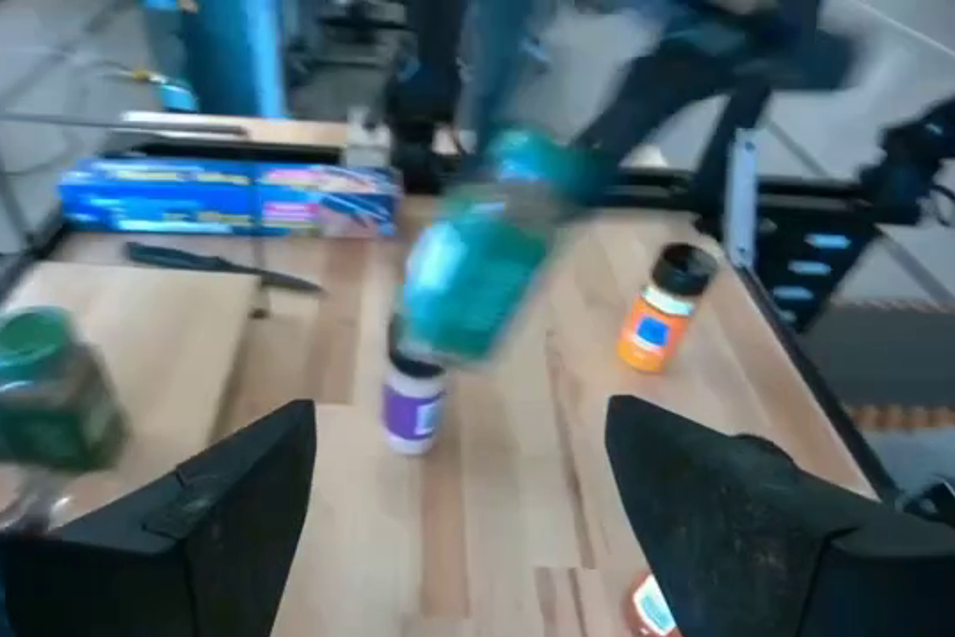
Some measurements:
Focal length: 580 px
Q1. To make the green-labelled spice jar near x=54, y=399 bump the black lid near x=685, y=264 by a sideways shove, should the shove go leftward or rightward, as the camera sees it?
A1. Rightward.

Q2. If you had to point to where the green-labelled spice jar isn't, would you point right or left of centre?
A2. Right.

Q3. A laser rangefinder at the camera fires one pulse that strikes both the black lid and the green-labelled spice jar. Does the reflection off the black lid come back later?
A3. Yes.

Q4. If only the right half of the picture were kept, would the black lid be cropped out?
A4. No.

